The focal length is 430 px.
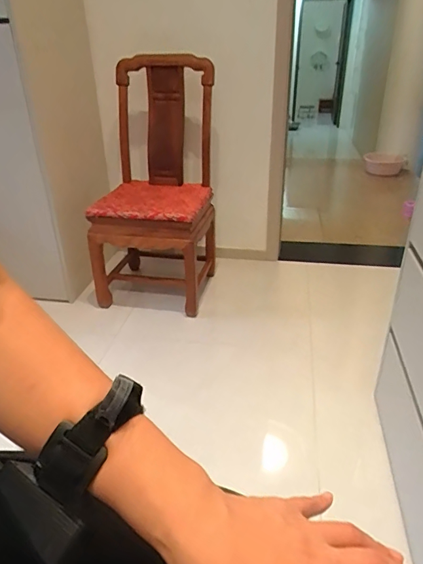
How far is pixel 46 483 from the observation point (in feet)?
0.883

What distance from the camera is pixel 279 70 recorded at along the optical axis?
1861 mm

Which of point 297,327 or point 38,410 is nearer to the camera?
point 38,410

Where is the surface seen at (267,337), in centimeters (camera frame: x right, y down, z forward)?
(27.4, 27.1, 210.1)

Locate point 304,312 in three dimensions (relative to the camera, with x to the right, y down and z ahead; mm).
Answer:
(436, 143, 2015)

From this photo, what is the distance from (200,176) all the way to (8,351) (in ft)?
6.076

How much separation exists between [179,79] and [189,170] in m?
0.444

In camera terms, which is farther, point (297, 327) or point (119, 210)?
point (297, 327)

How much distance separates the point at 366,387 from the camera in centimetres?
161.0

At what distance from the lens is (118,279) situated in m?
1.961

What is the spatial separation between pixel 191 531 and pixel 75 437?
0.085 meters

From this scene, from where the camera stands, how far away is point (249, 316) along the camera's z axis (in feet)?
7.210

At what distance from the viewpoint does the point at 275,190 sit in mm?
2087

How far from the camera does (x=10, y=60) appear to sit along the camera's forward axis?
1.535 meters

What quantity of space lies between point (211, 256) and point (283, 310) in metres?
0.442

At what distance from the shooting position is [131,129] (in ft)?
6.218

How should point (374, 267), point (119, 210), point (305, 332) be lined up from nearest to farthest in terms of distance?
point (119, 210) < point (305, 332) < point (374, 267)

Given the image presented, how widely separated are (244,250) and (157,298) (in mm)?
648

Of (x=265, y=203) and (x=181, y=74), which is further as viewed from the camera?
(x=265, y=203)

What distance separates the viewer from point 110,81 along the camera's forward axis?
1867 millimetres

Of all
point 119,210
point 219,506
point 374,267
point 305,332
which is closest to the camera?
point 219,506

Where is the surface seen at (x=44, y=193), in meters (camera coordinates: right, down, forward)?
(-0.692, -0.367, 1.772)

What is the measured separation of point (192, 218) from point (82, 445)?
145.6cm
